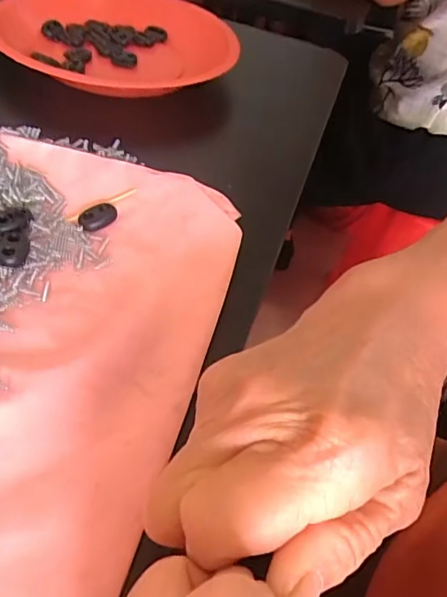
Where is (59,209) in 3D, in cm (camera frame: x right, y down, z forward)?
(-9.3, -5.0, 28.5)

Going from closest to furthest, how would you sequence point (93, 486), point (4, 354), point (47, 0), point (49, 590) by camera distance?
point (49, 590)
point (93, 486)
point (4, 354)
point (47, 0)

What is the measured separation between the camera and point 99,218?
275mm

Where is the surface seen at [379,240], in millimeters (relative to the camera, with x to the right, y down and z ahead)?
(289, -108, 925)

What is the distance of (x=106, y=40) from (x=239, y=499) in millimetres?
424

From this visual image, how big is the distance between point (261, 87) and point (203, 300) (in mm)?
422

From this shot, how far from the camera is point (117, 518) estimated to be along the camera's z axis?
0.574 feet

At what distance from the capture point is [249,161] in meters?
0.693

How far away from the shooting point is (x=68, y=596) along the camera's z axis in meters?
0.158

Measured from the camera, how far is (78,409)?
19.9 centimetres

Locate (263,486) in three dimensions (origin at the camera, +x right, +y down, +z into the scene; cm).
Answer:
(1.0, 4.8, 12.6)

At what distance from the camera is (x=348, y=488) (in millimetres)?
128

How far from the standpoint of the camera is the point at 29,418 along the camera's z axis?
0.193m

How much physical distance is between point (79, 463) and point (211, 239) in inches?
5.41

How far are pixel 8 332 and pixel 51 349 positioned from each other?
0.82 inches

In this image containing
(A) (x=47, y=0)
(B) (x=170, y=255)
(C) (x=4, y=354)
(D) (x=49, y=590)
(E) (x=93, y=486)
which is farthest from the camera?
(A) (x=47, y=0)

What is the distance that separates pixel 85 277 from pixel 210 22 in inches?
12.17

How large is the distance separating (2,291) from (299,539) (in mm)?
178

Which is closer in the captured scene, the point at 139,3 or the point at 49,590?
the point at 49,590

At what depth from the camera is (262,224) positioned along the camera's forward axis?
2.582 ft

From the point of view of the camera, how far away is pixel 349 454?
0.127 metres

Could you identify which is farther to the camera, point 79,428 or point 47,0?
point 47,0

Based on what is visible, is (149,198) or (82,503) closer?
(82,503)
